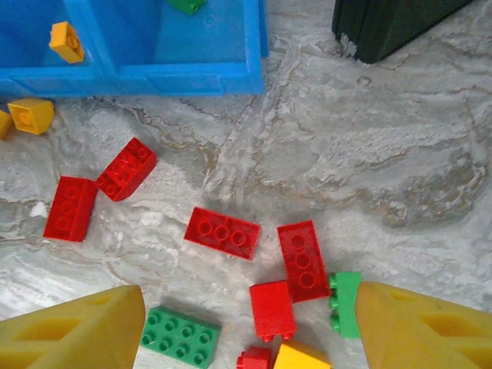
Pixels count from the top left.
Counting objects from the left edge of the photo, would the smaller green brick @ column 187, row 338 be counted before the orange-yellow brick @ column 297, row 355?

yes

Drawing a vertical line through the orange-yellow brick @ column 297, row 355, how many of the smaller green brick @ column 187, row 338 and the orange-yellow brick @ column 297, row 355 lie strictly to its left in the picture: one or none?

one

